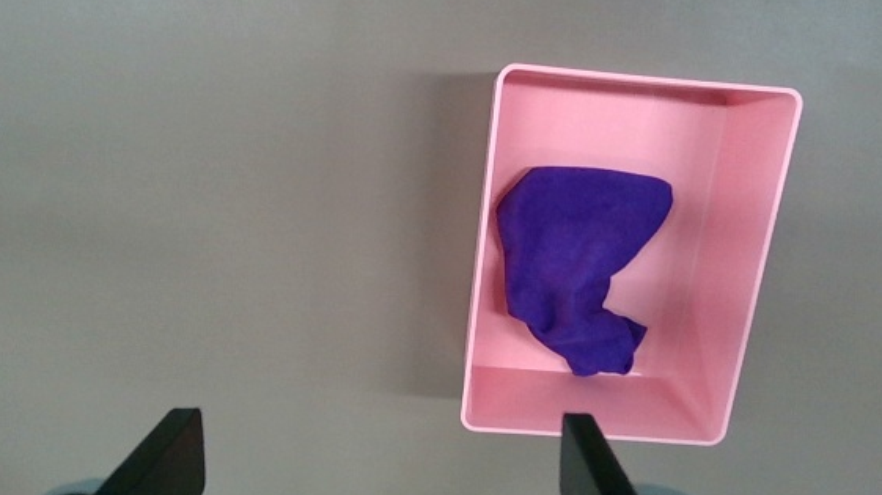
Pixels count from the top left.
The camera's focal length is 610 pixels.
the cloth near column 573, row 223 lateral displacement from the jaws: 0.149m right.
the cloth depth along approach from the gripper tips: 0.403m.
